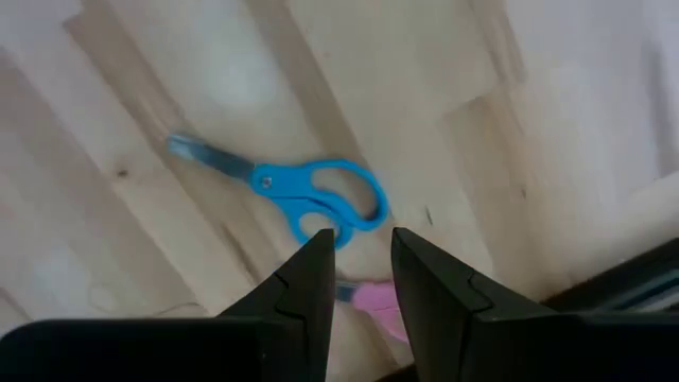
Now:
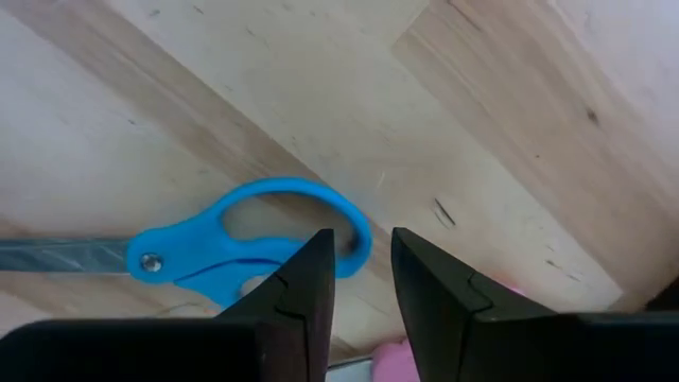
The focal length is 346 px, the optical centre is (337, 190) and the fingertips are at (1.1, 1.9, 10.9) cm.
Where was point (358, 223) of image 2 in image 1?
[382, 201]
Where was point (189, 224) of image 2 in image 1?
[293, 170]
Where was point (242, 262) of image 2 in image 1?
[311, 201]
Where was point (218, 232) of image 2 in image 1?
[306, 179]
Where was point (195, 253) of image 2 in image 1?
[291, 185]
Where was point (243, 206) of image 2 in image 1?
[325, 170]
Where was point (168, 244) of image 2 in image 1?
[277, 176]
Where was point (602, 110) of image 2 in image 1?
[530, 192]
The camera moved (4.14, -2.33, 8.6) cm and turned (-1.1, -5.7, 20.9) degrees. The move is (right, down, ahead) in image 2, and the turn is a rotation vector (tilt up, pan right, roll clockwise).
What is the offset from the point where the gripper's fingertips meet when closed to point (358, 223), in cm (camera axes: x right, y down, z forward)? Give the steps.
Same point in image 1: (382, 201)
Lens distortion: small
Corrected for the turn = (382, 201) rotated by (1.1, 5.7, -20.9) degrees = (417, 171)
Disparity in x = 417 - 358 = 59 px
Pixels from centre = 417 - 337 = 80 px
Depth = (focal length · move right - pixels from centre · move ahead) / disparity = (346 · 4.14 - 80 · 8.6) / 59 = (1432.44 - 688) / 59 = 744.44 / 59 = 12.6 cm
Right of the camera = (x - centre x) · depth / focal length = (358 - 337) · 12.6 / 346 = 0.8 cm
Down from the camera = (y - centre y) · depth / focal length = (223 - 190) · 12.6 / 346 = 1.2 cm
From the fingertips = (right, down, depth) - fingertips = (0.8, 1.2, 12.6) - (1.1, 1.9, 10.9) = (-0.3, -0.7, 1.7) cm
Between the fingers? no
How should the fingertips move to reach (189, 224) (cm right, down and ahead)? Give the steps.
Same point in image 1: (293, 170)
Lens distortion: small
Corrected for the turn = (293, 170) rotated by (1.1, 5.7, -20.9) degrees = (321, 174)
Disparity in x = 321 - 189 = 132 px
Pixels from centre = 321 - 337 = -16 px
Depth = (focal length · move right - pixels from centre · move ahead) / disparity = (346 · 4.14 - (-16) · 8.6) / 132 = (1432.44 - (-137.6)) / 132 = 1570.04 / 132 = 11.9 cm
Right of the camera = (x - centre x) · depth / focal length = (189 - 337) · 11.9 / 346 = -5.1 cm
Down from the camera = (y - centre y) · depth / focal length = (224 - 190) · 11.9 / 346 = 1.2 cm
From the fingertips = (right, down, depth) - fingertips = (-5.1, 1.2, 11.9) - (1.1, 1.9, 10.9) = (-6.2, -0.7, 1.0) cm
Between the fingers? no
